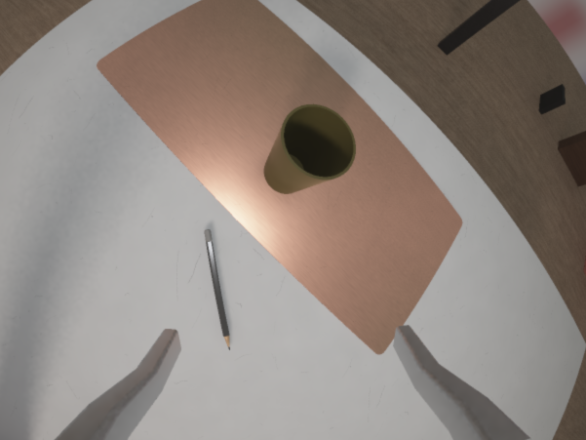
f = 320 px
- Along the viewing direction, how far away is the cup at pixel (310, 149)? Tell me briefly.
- 38.8cm, roughly.
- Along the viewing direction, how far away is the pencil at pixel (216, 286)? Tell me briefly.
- 35.7cm, roughly.
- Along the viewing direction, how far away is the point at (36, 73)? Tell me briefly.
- 31.3cm, roughly.
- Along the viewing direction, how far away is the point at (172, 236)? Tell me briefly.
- 35.5cm, roughly.
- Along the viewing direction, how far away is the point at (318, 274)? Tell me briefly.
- 40.7cm, roughly.
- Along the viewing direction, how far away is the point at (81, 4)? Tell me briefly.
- 91.0cm, roughly.
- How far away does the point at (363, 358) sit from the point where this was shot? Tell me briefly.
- Maybe 41.2cm.
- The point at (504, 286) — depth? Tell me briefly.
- Roughly 53.9cm from the viewpoint.
